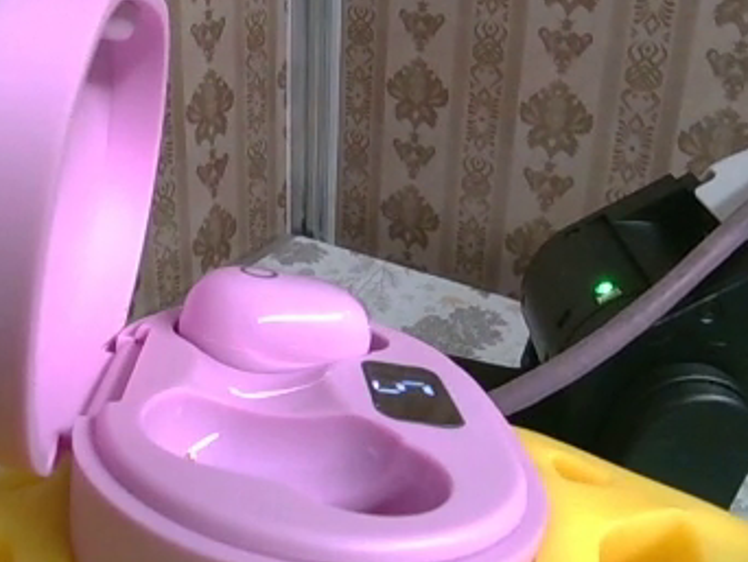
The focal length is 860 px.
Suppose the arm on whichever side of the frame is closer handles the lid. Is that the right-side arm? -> No
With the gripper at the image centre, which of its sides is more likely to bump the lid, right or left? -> Left
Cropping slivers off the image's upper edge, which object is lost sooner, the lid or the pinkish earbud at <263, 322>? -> The lid
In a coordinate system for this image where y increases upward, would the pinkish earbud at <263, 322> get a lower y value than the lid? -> Yes
